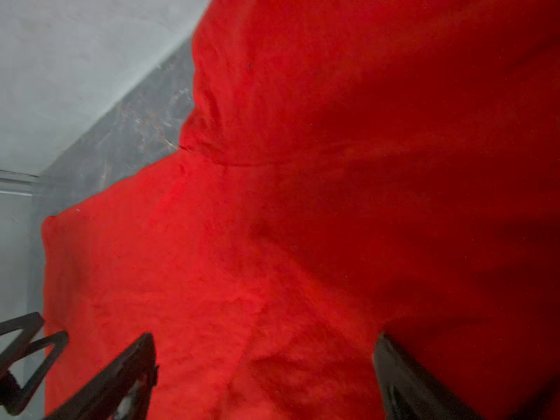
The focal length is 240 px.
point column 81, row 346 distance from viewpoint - 25.5 cm
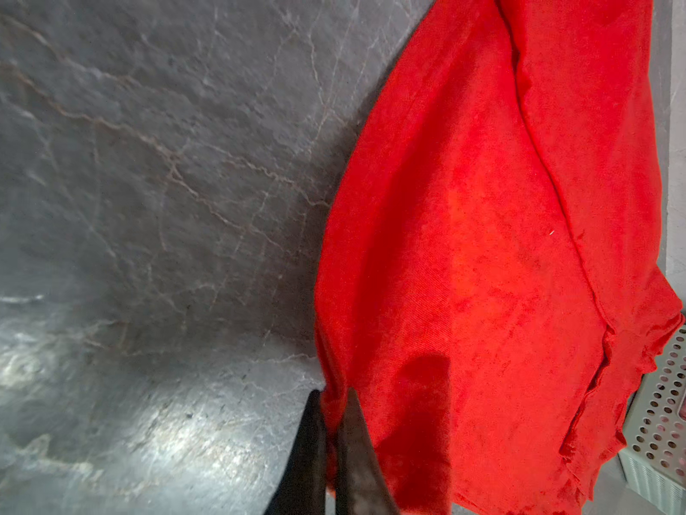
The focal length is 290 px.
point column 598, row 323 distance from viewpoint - 30.0 cm
